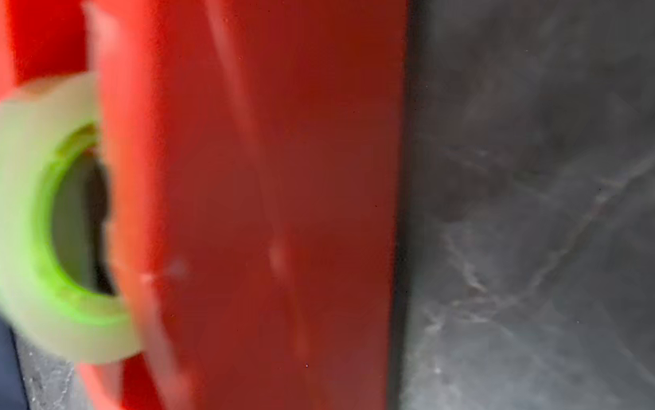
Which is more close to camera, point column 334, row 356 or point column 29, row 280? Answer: point column 29, row 280
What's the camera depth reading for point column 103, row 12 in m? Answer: 0.076 m
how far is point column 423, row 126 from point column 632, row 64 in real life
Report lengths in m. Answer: 0.032 m
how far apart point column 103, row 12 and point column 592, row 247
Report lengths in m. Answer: 0.089 m
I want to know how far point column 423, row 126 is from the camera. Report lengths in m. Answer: 0.122 m
